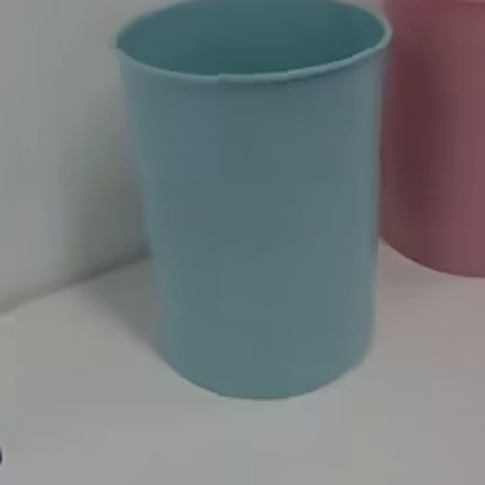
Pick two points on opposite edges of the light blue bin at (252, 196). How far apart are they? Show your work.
Physical span ≈ 14.3 cm
Opposite edges: (141, 196), (376, 196)
Span in the image = 376 - 141 = 235 px
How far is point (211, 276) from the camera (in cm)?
49.1
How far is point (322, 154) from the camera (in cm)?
45.9
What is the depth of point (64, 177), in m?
0.615
